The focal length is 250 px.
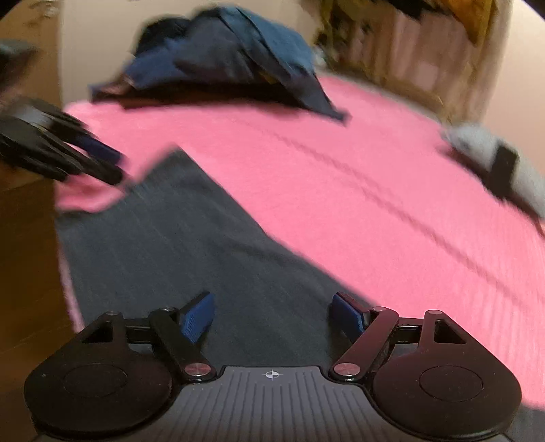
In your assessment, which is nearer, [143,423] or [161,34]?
[143,423]

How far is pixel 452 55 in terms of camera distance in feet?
3.272

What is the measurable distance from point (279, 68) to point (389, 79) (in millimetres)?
1540

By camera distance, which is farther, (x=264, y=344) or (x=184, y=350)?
(x=264, y=344)

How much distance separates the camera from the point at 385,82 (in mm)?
1443

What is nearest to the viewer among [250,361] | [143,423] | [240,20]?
[143,423]

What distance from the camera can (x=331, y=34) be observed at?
1.336 m

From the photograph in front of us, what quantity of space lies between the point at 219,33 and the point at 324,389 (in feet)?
1.785

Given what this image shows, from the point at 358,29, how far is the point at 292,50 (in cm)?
154.1

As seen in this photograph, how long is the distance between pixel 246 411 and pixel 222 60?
0.523 meters

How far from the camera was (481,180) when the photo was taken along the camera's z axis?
1.423ft

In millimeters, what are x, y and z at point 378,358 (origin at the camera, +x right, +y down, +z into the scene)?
(32, 37, 63)

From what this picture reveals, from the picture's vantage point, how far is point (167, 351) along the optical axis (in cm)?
6.6

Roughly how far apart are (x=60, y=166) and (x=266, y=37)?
41.5 cm

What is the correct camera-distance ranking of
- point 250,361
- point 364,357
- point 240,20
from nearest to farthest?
point 364,357 < point 250,361 < point 240,20

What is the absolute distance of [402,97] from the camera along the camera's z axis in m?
1.383

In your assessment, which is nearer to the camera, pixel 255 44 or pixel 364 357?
pixel 364 357

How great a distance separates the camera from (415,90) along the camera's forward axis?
1.323m

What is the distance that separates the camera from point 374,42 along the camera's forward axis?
130.3cm

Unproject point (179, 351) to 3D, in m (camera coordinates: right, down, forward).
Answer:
(-0.026, 0.035, 0.065)

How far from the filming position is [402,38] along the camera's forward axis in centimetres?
117.2

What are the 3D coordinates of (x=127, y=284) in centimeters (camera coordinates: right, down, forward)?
(-9.8, 3.5, 15.3)
